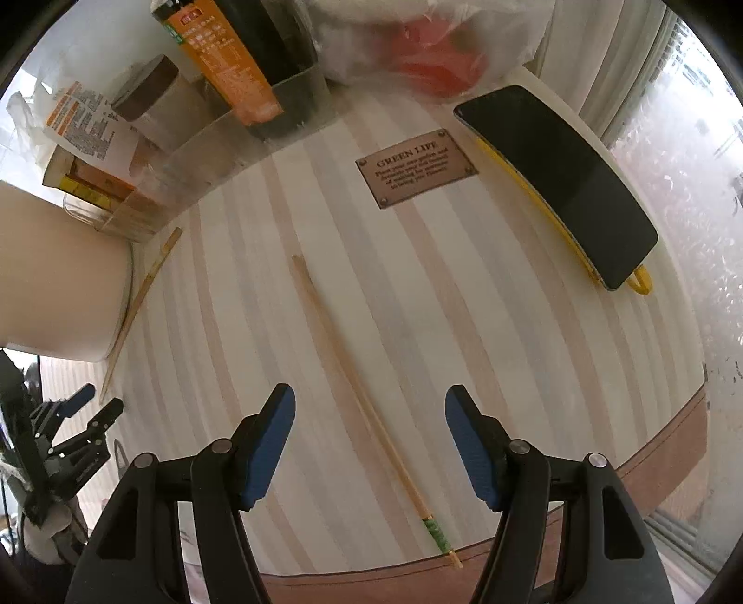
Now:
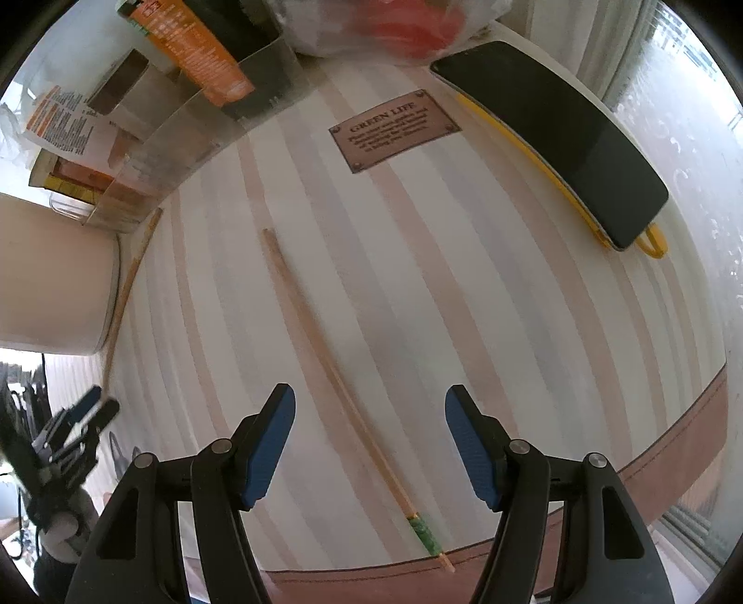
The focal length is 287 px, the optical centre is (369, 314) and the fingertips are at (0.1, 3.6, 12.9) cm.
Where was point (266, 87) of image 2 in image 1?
[293, 110]
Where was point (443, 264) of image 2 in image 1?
[460, 300]
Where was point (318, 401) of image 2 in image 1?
[345, 417]
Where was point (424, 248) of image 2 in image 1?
[443, 285]
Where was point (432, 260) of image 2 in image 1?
[450, 296]
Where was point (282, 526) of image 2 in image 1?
[300, 531]
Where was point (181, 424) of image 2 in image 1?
[198, 435]
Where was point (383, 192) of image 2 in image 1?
[407, 229]
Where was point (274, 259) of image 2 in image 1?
[304, 285]
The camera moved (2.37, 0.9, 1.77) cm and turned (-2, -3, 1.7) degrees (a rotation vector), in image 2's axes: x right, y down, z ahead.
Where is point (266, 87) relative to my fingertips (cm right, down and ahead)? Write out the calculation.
In image 1: (293, 110)
Lens distortion: too large to triangulate
Depth ≈ 14.5 cm
Right of the camera ≈ -7.2 cm
Down from the camera ≈ -16.1 cm
From the fingertips = (right, down, depth) − fingertips = (-7.2, -16.1, 14.5) − (0.1, 3.6, 12.9) = (-7.3, -19.7, 1.6) cm
Between the fingers? no
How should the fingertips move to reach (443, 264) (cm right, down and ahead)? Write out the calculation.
In image 1: (460, 300)
Lens distortion: small
Without the rotation = (460, 300) rotated by (2, 3, -1.7) degrees = (476, 287)
Disparity in x = 476 − 443 = 33 px
Pixels from centre = 476 − 369 = 107 px
Depth = (focal length × move right − pixels from centre × move ahead) / disparity = (287 × 2.37 − 107 × 1.77) / 33 = (680.19 − 189.39) / 33 = 490.8 / 33 = 14.9 cm
Right of the camera ≈ 4.0 cm
Down from the camera ≈ -2.7 cm
From the fingertips = (right, down, depth) − fingertips = (4.0, -2.7, 14.9) − (0.1, 3.6, 12.9) = (3.9, -6.3, 2.0) cm
Between the fingers? no
